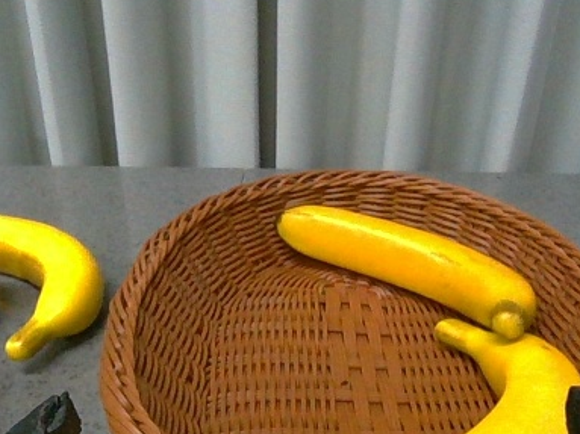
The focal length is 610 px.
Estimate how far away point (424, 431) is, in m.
0.295
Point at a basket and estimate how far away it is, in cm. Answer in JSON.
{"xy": [276, 381], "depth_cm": 32.5}
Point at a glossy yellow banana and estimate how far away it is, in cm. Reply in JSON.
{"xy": [427, 263], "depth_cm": 37.2}
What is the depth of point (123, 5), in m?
0.574
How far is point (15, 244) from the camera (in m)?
0.424
